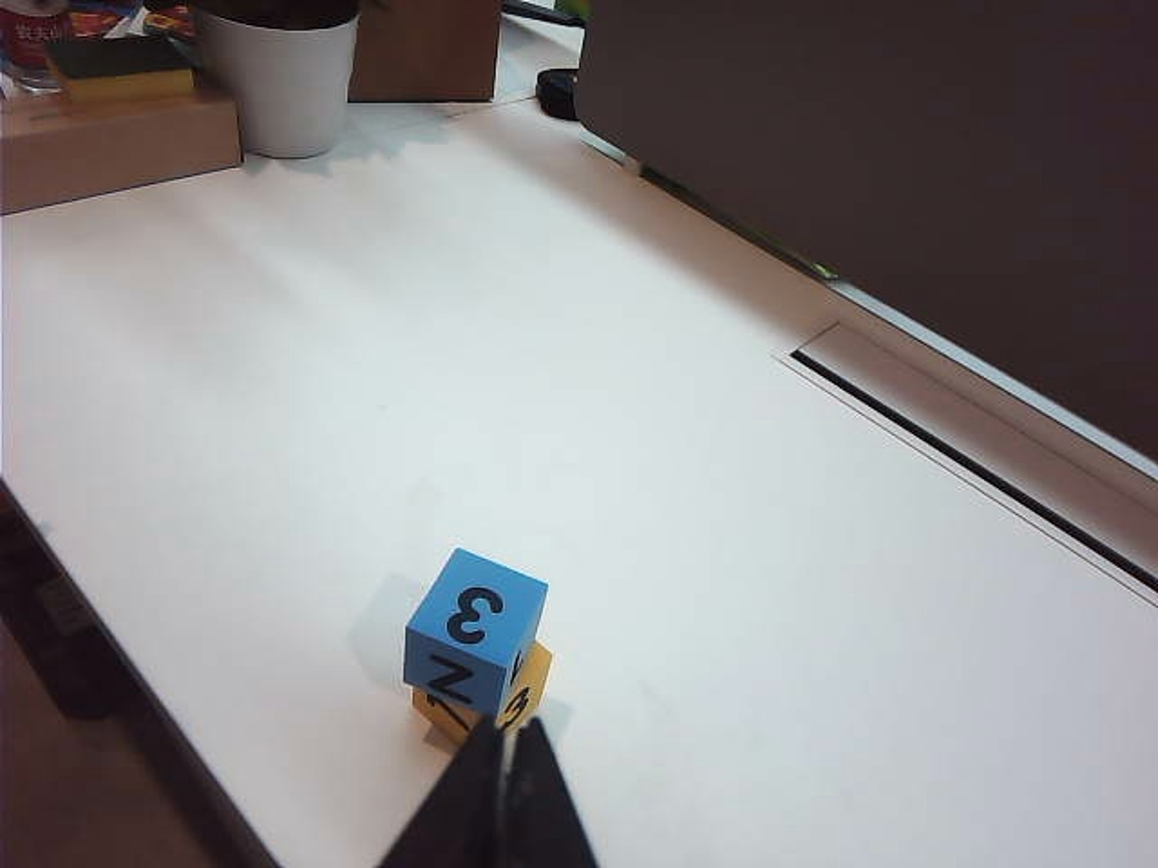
Which object, the blue block or the white pot, has more distance to the camera? Answer: The white pot.
how wide would u say the blue block is
(in centimeters) Round it. Answer: 5 centimetres.
